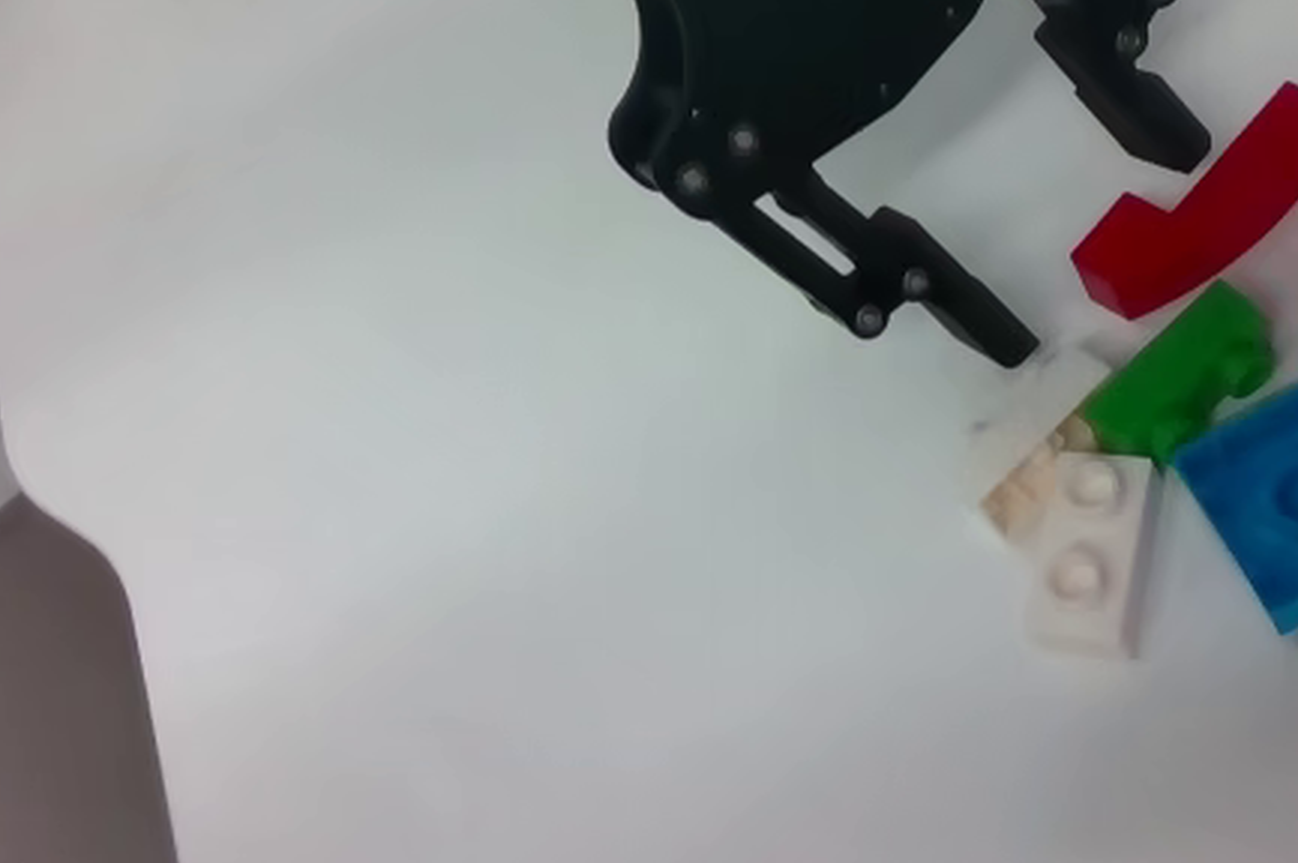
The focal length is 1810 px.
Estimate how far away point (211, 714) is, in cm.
36.4
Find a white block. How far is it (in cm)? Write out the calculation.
Location: (1095, 531)
Opposite edges: (1077, 652), (1104, 457)
Size in the image = sqrt((1104 - 1077)^2 + (652 - 457)^2) = 197 px
Physical size ≈ 3.2 cm
Distance = focal length * physical size / size in the image = 1810 * 3.2 / 197 = 29.4 cm
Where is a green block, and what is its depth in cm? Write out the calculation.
Location: (1206, 358)
Opposite edges: (1112, 451), (1261, 312)
Size in the image = sqrt((1261 - 1112)^2 + (451 - 312)^2) = 204 px
Physical size ≈ 3.3 cm
Distance = focal length * physical size / size in the image = 1810 * 3.3 / 204 = 29.3 cm
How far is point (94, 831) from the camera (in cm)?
88.4
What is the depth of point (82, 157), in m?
0.48
